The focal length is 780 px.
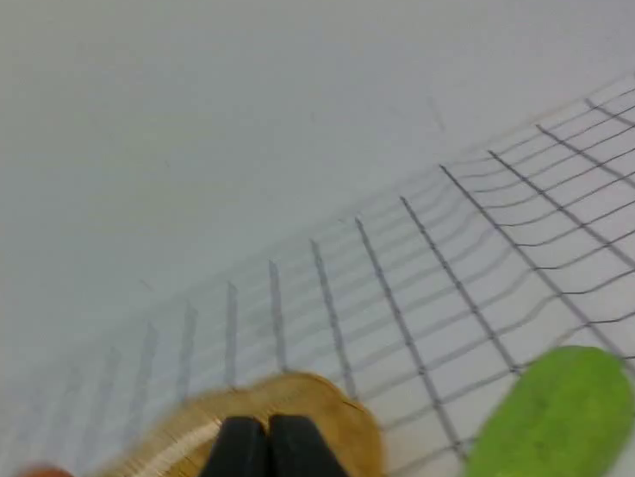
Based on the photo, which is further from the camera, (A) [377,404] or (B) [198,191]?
(B) [198,191]

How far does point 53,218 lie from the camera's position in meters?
0.674

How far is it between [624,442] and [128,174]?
18.32 inches

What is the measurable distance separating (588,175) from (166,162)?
0.343m

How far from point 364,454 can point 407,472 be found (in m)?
0.029

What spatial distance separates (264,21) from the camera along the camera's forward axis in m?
0.663

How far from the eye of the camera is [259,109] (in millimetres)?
692

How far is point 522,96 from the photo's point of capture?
750 millimetres

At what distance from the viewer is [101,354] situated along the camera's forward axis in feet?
2.445

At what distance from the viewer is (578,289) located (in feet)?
1.592

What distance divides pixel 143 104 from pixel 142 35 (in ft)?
0.187

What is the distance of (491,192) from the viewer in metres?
0.661

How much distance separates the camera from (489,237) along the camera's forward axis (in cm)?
59.2

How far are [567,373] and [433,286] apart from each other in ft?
0.709

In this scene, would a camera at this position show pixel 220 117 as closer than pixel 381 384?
No

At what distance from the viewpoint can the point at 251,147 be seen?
0.704m

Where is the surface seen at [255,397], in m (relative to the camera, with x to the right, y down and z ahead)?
(-0.039, 0.099, 0.483)

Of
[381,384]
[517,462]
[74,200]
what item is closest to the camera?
[517,462]

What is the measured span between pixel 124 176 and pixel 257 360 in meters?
0.213

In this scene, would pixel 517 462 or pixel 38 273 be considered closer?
pixel 517 462

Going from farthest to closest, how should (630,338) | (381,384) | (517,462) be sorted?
(381,384) → (630,338) → (517,462)

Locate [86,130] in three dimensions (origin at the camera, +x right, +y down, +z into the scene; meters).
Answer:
(-0.195, -0.092, 0.652)

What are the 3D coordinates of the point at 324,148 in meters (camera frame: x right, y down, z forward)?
(0.006, -0.082, 0.725)
